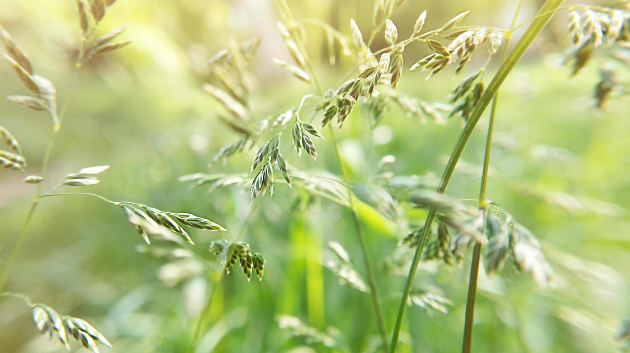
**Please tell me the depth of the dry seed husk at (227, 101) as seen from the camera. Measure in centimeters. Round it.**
6

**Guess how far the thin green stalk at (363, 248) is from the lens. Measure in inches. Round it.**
2

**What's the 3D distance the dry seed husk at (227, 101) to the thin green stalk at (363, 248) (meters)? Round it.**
0.03

